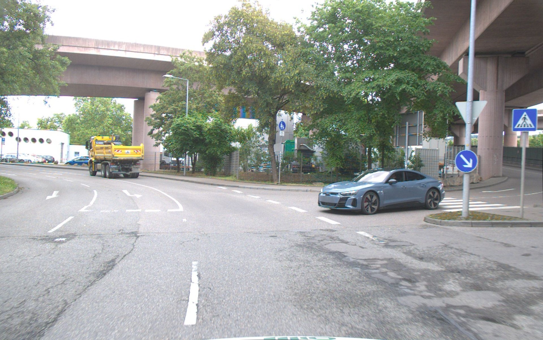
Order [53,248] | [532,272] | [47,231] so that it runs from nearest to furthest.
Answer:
[532,272]
[53,248]
[47,231]

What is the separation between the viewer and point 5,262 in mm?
7271

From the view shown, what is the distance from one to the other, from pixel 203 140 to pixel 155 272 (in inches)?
1337

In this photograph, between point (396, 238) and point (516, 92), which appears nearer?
point (396, 238)

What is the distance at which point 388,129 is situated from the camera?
30.5 m

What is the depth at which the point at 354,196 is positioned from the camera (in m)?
14.1

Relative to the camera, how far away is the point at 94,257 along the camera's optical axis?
25.3 ft

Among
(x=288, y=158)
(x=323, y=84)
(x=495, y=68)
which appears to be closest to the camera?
(x=323, y=84)

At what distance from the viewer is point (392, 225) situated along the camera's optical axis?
11.7 meters

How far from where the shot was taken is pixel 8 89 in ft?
71.4

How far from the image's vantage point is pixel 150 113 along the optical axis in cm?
5353

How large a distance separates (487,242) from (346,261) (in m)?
3.61

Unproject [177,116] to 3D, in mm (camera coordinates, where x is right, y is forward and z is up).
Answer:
(-10036, 46654, 4889)

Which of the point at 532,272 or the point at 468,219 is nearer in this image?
the point at 532,272

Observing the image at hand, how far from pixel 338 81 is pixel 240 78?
634 centimetres

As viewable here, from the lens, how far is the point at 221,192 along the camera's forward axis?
958 inches

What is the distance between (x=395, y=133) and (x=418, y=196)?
14290 mm

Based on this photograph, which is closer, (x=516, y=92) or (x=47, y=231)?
(x=47, y=231)

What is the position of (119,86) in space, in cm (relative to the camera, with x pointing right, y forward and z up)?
(-1772, 5174, 869)

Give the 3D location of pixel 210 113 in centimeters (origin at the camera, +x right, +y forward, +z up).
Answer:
(-644, 4496, 504)

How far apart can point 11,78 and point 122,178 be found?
1461 centimetres

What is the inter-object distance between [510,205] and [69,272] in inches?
622

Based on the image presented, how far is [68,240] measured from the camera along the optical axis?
9344 millimetres
